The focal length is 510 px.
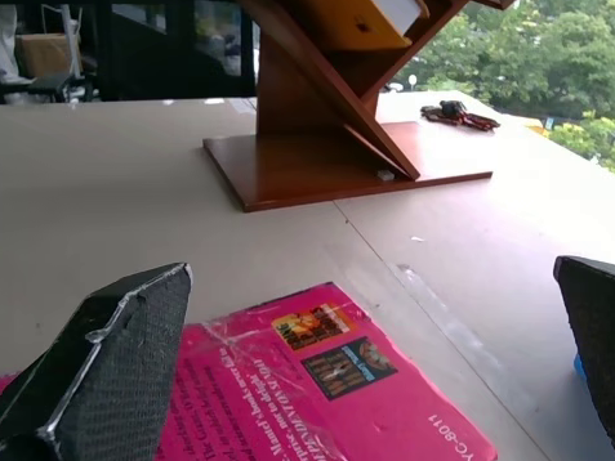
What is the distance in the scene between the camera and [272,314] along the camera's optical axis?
314 mm

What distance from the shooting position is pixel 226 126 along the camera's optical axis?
2.130 feet

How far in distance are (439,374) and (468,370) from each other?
0.065 feet

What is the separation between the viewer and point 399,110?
0.773 metres

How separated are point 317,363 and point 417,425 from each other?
6.2 centimetres

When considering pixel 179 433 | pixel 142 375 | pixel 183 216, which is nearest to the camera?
pixel 142 375

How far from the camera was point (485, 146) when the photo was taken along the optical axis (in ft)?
2.164

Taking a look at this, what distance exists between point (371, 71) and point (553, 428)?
352mm

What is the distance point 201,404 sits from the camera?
0.826 feet

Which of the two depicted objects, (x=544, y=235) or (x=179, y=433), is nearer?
(x=179, y=433)

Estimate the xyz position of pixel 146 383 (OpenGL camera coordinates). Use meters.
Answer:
(-0.025, -0.024, -0.080)

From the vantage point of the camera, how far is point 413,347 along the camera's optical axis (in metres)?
0.328

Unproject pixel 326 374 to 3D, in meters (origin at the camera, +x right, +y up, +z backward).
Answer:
(0.010, -0.077, -0.273)

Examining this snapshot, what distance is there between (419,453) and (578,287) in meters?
0.168

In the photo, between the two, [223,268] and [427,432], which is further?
[223,268]

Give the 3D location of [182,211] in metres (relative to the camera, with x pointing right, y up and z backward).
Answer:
(-0.113, 0.017, -0.464)

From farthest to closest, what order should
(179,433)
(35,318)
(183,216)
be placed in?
(183,216) > (35,318) > (179,433)

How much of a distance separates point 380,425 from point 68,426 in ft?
0.682

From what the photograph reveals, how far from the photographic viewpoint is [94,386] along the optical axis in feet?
0.214

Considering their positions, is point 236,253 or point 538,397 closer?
point 538,397

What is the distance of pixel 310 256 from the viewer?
41.1 centimetres

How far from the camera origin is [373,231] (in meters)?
0.450

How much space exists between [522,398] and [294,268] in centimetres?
18.5
